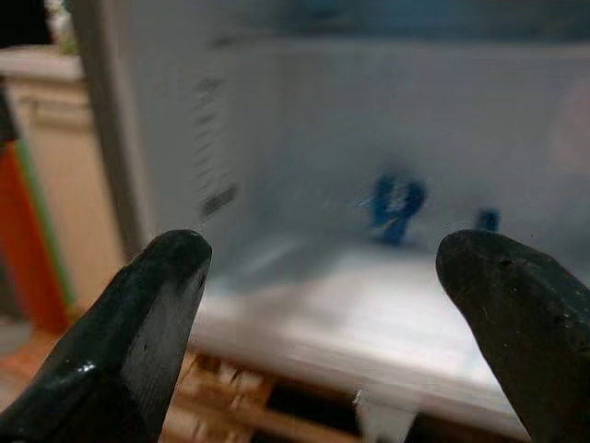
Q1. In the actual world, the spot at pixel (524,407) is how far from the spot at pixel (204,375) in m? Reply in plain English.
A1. I get 0.260 m.

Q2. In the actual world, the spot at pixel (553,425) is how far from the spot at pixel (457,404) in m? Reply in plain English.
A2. I get 0.193 m.

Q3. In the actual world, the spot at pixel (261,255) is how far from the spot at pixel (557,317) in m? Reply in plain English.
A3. I get 0.305 m.

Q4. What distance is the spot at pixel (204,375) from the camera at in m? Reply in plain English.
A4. Approximately 0.289 m.

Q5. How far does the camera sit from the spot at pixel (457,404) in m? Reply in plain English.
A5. 0.232 m or so.

